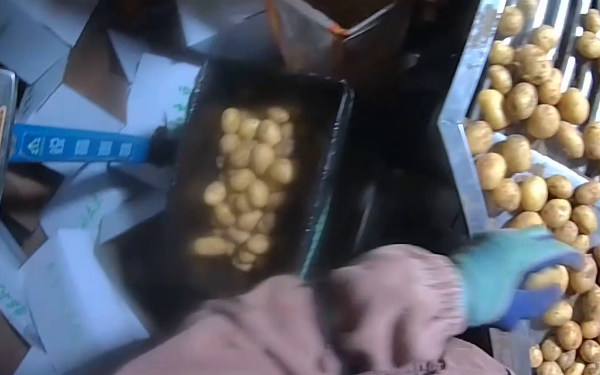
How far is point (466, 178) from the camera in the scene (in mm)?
389

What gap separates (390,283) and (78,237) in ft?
3.39

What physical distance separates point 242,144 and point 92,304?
685 millimetres

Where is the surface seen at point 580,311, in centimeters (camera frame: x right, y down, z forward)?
(38.2, 16.1, 39.9)

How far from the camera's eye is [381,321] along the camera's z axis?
0.28m

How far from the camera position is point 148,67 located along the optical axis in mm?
1098

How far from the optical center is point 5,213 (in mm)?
973

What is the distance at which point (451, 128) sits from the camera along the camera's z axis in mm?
395

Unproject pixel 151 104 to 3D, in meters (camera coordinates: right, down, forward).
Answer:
(-0.434, -0.247, 1.054)

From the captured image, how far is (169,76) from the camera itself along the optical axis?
1077 millimetres

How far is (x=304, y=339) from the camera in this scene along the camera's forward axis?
291 millimetres

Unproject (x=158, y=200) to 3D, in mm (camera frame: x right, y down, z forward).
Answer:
(-428, 36, 1109)

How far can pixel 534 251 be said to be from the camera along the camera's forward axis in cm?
28.5

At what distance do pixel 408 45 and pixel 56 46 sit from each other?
0.90 m

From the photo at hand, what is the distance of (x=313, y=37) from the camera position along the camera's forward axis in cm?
72.9
